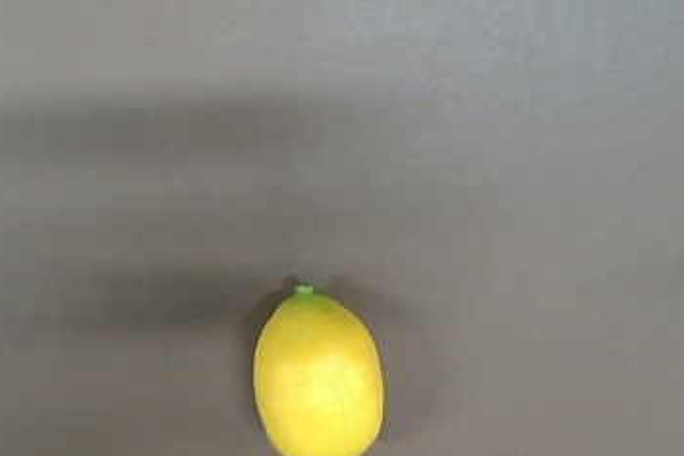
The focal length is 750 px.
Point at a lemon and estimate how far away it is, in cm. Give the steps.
Position in the image: (315, 364)
Edges: (256, 388), (378, 371)
Span in the image = √((378 − 256)² + (388 − 371)²) = 123 px
True span ≈ 6.1 cm
Distance = focal length × true span / span in the image = 750 × 6.1 / 123 = 37.2 cm
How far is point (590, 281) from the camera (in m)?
0.405
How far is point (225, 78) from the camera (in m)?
0.393
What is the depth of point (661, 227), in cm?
39.7
